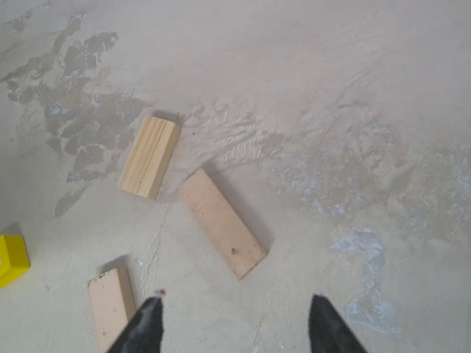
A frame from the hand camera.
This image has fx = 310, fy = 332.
> Sweeping the yellow cube near column 2, row 259 farther from the long tan block near column 233, row 240: fingers go on which side of the yellow cube near column 2, row 259, right or left, in the camera view?
Right.
> If the image gets a direction arrow showing which way the yellow cube near column 2, row 259 must move to reach the gripper, does it point right or left?
Right.
